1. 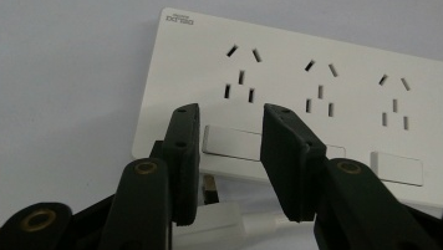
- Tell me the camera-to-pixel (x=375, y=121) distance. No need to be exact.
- Approximately 15 cm.
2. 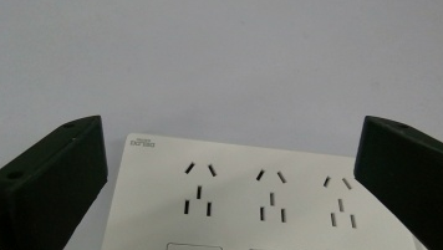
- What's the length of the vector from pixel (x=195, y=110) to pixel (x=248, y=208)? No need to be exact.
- It's about 9 cm.
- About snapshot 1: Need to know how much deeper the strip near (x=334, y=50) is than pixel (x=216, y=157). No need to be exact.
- Just about 2 cm.
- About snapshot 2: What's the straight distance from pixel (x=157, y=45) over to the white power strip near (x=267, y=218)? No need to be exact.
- The distance is about 17 cm.
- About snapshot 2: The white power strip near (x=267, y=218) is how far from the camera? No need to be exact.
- Approximately 16 cm.
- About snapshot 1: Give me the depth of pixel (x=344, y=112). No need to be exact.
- Pixel (x=344, y=112) sits about 15 cm away.
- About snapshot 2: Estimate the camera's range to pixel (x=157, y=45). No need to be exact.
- Approximately 24 cm.
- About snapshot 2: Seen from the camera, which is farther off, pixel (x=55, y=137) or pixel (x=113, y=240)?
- That would be pixel (x=113, y=240).
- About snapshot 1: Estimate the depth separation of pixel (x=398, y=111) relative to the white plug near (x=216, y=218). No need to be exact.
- Something like 4 cm.
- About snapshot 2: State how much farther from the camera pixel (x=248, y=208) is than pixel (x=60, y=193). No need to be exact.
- Pixel (x=248, y=208) is 9 cm farther back.
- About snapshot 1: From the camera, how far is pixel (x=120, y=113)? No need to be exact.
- About 15 cm from the camera.
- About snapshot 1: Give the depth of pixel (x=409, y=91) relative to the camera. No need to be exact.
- I'd say 16 cm.
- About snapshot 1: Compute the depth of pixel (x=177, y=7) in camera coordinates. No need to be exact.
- Somewhere near 17 cm.
